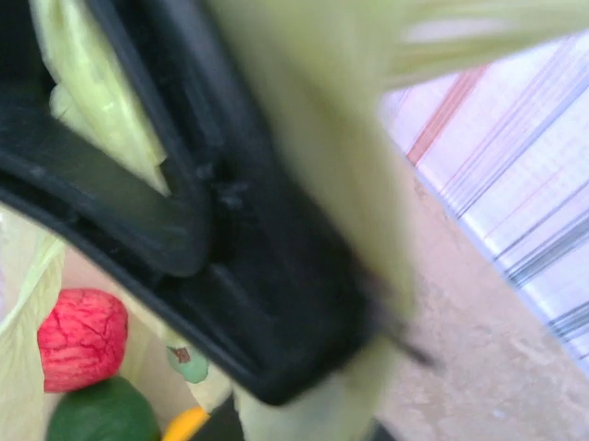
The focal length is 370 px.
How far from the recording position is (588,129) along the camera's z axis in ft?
1.453

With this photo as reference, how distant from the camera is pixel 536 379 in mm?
421

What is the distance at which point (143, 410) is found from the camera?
278mm

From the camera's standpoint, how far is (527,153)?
0.507 metres

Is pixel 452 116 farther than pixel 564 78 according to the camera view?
Yes

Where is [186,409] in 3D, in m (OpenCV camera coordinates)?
(-0.089, 0.155, 0.299)

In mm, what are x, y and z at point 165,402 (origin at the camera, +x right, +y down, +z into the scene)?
(-106, 150, 298)

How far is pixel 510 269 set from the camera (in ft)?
1.804

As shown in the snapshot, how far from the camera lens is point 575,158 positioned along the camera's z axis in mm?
459

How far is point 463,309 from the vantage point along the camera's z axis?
1.512 ft

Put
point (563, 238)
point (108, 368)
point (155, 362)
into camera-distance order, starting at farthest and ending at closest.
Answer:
1. point (563, 238)
2. point (155, 362)
3. point (108, 368)

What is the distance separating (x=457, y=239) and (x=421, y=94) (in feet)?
0.883

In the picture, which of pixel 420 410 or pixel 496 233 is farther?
pixel 496 233

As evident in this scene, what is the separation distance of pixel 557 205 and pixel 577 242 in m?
0.053

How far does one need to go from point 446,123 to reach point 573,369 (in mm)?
391

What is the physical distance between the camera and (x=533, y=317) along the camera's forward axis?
48.7 centimetres

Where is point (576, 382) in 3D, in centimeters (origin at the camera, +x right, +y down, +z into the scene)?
(33.7, 19.4, 43.6)

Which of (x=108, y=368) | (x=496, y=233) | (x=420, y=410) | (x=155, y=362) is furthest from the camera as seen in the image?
(x=496, y=233)

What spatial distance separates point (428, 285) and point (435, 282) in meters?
0.015

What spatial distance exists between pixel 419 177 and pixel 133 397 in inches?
21.55

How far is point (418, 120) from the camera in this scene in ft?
2.156

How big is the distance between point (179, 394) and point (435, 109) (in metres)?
0.573

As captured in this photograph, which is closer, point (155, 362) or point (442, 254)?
point (155, 362)
